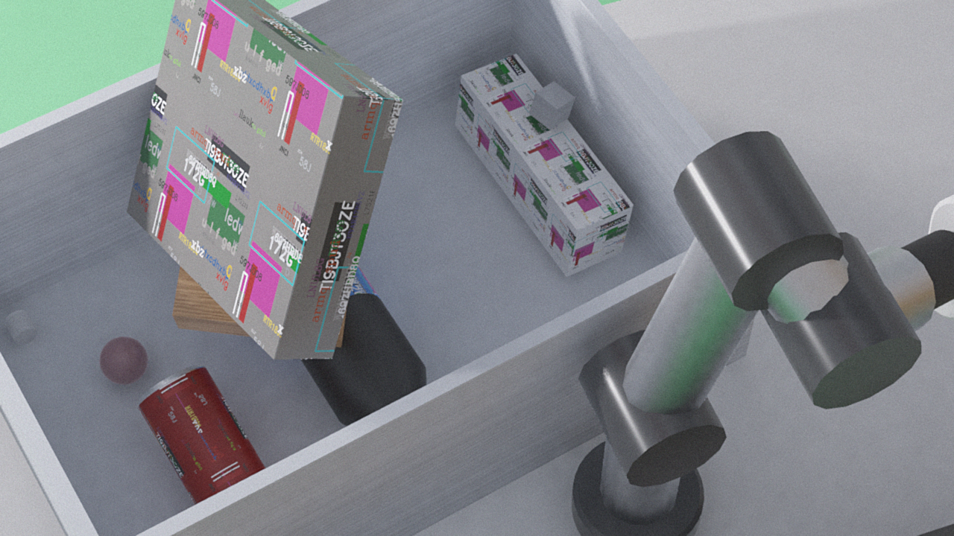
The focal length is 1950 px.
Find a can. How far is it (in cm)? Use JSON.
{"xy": [199, 432], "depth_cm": 162.0}
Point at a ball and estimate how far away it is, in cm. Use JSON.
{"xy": [124, 360], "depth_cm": 170.7}
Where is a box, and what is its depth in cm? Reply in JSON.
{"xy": [542, 167], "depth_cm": 177.1}
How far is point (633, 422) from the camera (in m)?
1.480
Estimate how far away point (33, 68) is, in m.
3.084
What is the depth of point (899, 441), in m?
1.712
